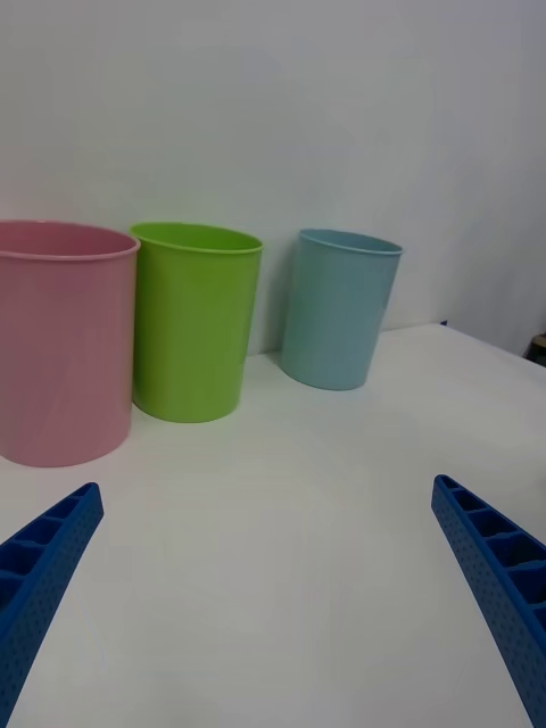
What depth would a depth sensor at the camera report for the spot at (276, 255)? 692 millimetres
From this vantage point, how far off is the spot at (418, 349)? 882 millimetres
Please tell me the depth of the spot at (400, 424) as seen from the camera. 612 millimetres
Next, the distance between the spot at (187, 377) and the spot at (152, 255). 142 millimetres
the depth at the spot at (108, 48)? 445 millimetres
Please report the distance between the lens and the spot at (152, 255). 466 millimetres
